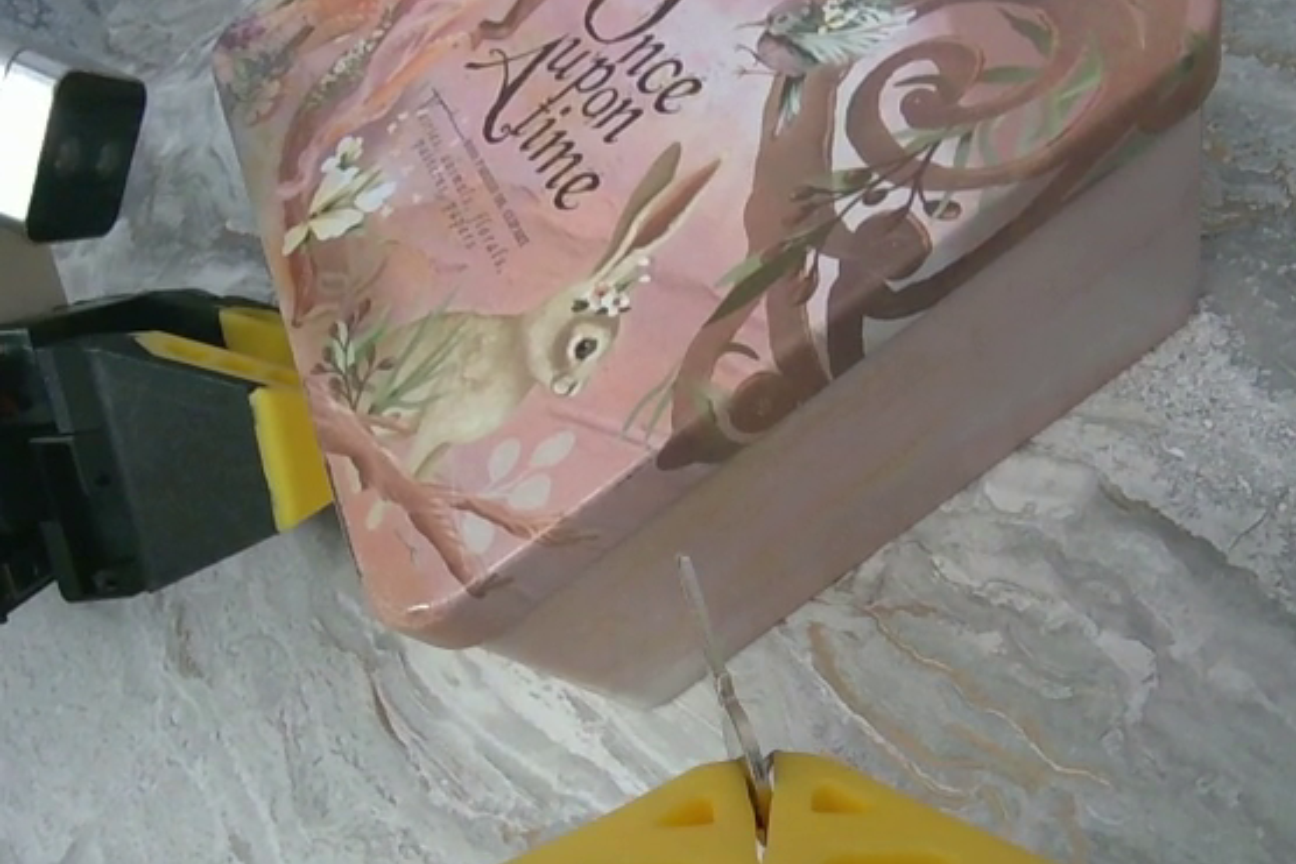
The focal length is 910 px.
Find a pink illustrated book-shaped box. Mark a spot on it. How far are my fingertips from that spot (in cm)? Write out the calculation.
Where the fingertips would meet: pixel (759, 808), depth ≈ 9.3 cm
Pink illustrated book-shaped box: pixel (695, 229), depth ≈ 16.6 cm
Forward = object depth - fingertip depth = 16.6 - 9.3 = 7.3 cm
Right of the fingertips ≈ -1.1 cm
Down from the fingertips ≈ -7.8 cm
Distance = sqrt(forward^2 + right^2 + down^2) = sqrt(7.3^2 + (-1.1)^2 + (-7.8)^2) = 10.7 cm
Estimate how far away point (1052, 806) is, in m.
0.181
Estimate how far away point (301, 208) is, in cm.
22.0
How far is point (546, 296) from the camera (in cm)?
17.4
